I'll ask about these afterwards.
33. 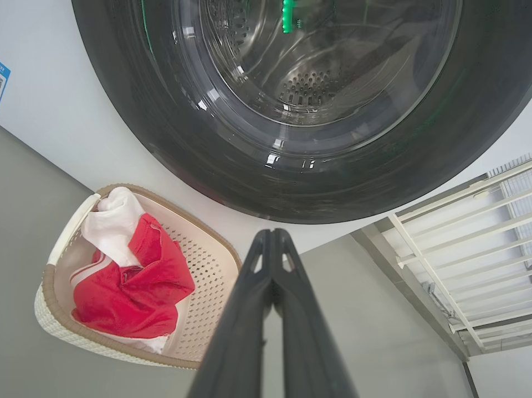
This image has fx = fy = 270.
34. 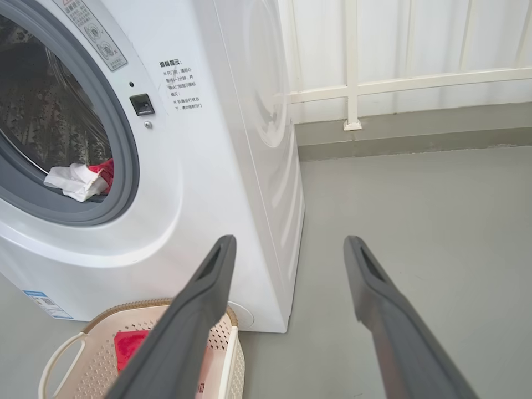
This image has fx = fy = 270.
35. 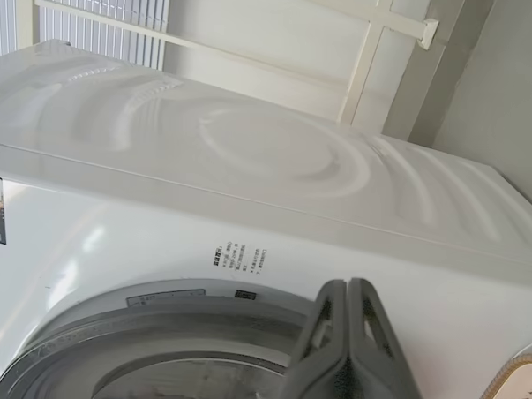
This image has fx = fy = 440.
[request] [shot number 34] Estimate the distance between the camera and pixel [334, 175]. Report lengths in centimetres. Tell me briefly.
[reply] Close to 109 cm.
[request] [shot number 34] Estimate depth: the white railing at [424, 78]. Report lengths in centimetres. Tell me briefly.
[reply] Depth: 113 cm.
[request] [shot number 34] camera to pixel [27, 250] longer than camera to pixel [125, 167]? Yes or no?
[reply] Yes
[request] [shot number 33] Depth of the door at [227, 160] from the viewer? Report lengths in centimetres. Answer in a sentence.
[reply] Its depth is about 39 cm.
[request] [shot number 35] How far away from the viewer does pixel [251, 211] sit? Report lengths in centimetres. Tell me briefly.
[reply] Estimated at 45 cm.
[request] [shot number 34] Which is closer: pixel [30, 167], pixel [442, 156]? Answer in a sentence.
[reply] That's pixel [30, 167].
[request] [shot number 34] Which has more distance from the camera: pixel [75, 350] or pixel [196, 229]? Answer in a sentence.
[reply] Pixel [75, 350] is further away.
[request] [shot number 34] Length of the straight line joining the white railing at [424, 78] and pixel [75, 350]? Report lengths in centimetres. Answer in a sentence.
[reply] That's roughly 150 cm.
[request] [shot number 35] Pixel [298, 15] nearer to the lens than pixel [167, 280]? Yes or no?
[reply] No
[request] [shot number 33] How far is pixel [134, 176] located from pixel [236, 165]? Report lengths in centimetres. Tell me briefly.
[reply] Somewhere around 20 cm.
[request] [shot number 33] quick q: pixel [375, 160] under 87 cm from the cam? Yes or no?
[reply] Yes
